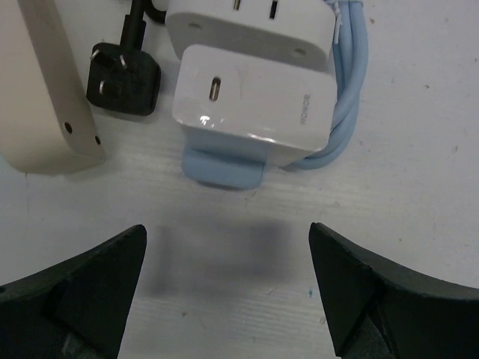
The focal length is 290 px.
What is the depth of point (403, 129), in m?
0.189
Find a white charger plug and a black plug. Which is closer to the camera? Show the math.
White charger plug: pixel (251, 105), depth ≈ 9.9 cm
Black plug: pixel (123, 75), depth ≈ 15.7 cm
Compare the depths: 9.9 < 15.7
Answer: white charger plug
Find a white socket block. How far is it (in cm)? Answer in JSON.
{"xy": [251, 26], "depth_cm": 10.1}
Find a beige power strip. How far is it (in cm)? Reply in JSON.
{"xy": [45, 90], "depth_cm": 13.0}
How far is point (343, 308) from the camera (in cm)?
10.3
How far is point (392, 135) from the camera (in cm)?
18.8
